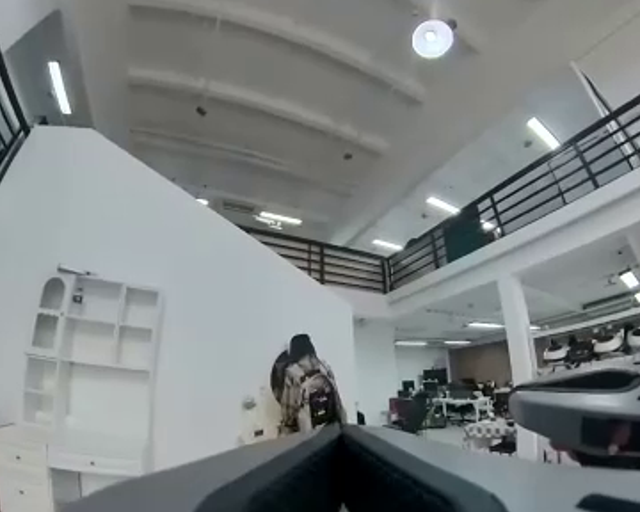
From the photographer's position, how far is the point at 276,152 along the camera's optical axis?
18.826 feet

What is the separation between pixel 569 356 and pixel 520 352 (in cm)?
55.2

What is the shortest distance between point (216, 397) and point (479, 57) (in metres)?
5.796

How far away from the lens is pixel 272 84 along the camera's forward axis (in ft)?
14.913

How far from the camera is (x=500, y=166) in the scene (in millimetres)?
5068

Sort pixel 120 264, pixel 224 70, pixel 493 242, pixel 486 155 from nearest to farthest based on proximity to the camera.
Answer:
pixel 120 264, pixel 493 242, pixel 224 70, pixel 486 155

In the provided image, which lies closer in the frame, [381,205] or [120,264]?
[120,264]

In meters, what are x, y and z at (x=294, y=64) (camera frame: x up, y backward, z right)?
(3.328, -4.235, -0.470)

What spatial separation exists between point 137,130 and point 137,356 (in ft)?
17.273

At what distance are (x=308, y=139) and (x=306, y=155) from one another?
1.373 ft

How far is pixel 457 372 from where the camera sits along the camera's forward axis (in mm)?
6688

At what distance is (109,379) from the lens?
5.170 feet

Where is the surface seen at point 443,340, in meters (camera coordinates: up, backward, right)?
(-2.262, -6.634, 3.365)

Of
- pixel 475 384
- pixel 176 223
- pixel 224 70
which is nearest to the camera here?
pixel 176 223

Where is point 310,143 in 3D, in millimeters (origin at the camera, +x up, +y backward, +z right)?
(2397, -5557, -218)

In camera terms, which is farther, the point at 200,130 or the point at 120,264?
the point at 200,130

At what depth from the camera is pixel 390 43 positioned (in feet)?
12.480

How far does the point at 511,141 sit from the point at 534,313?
3729 mm

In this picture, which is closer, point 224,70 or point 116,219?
point 116,219

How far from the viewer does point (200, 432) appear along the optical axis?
1734 millimetres

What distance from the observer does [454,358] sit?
22.749 feet

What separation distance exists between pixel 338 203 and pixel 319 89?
3.044m

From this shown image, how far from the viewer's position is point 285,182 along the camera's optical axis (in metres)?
6.507
